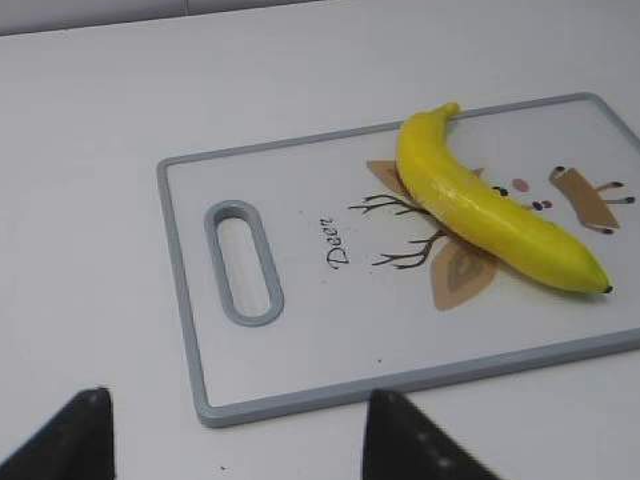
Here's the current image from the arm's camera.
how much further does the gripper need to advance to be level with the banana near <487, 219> 0.297 m
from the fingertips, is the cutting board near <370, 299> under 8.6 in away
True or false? false
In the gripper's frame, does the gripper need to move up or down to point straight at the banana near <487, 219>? down
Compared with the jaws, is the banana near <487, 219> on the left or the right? right
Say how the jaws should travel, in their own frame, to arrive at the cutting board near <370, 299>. 0.088 m right; 0.096 m down; 0.287 m forward
